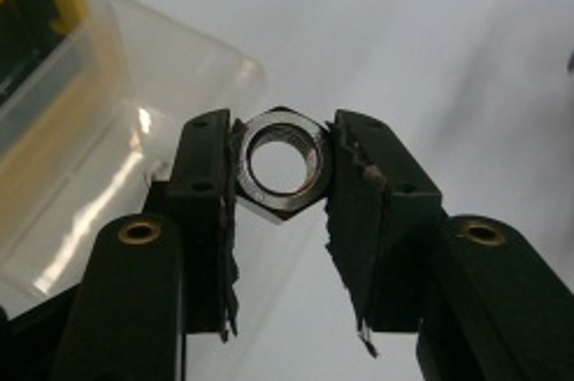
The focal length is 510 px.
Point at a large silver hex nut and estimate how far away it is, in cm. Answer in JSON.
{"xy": [280, 126], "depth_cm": 9.6}
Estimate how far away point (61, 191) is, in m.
0.279
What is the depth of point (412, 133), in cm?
30.0
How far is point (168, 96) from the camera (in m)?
0.257
